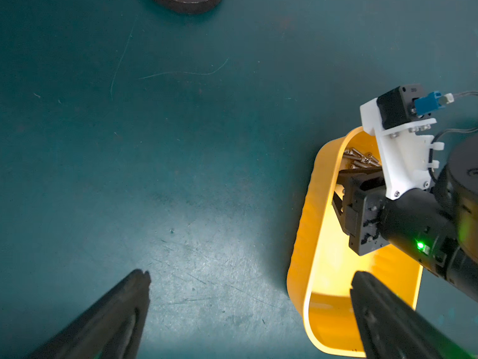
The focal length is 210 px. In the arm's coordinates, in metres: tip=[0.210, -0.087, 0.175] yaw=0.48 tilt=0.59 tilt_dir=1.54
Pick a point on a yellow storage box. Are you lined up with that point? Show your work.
Yellow storage box: at (324, 265)
Spot straight below the gripper: (208, 215)
Offset right in the picture ≈ 0.160 m
Offset up in the picture ≈ -0.073 m
Picture right, in the arm's axes = (cos(yaw), sin(yaw)) = (cos(0.48), sin(0.48)) = (0.887, 0.462)
Picture up, in the arm's axes = (-sin(yaw), cos(yaw)) = (-0.462, 0.887)
Move = offset right · picture right + offset up · picture up = 0.160 · (0.887, 0.462) + (-0.073) · (-0.462, 0.887) = (0.176, 0.009) m
New position = tip + move = (0.210, -0.087) + (0.176, 0.009) = (0.386, -0.078) m
Length of the move = √(0.176² + 0.009²) = 0.176 m
Lined up (within 0.02 m)? 0.176 ≥ 0.02, so no
